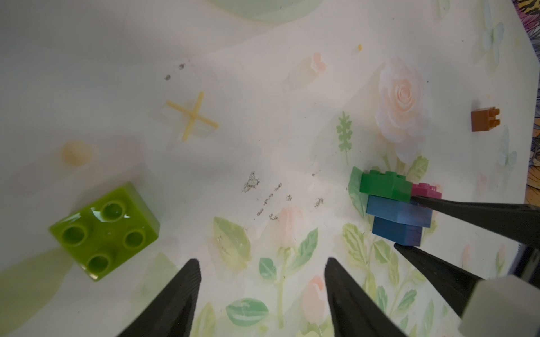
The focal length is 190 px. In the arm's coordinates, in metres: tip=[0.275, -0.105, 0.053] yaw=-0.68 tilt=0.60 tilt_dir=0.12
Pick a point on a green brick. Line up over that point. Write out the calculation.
Green brick: pixel (113, 227)
Where the gripper would land: (235, 232)
Gap right in the picture ≈ -0.067 m
Gap up in the picture ≈ 0.021 m
Picture right, in the arm's axes = (cos(yaw), sin(yaw)) = (cos(-0.68), sin(-0.68)) = (0.778, -0.629)
Picture up, in the arm's axes = (-sin(yaw), cos(yaw)) = (0.629, 0.778)
Move = gap right * picture right + gap up * picture up = -0.067 * (0.778, -0.629) + 0.021 * (0.629, 0.778) = (-0.039, 0.058) m
Goal = tip + move = (0.275, -0.105) + (-0.039, 0.058) = (0.236, -0.047) m
Length of the move = sqrt((-0.039)^2 + 0.058^2) = 0.070 m
Lined up already (within 0.02 m)? 0.070 >= 0.02, so no
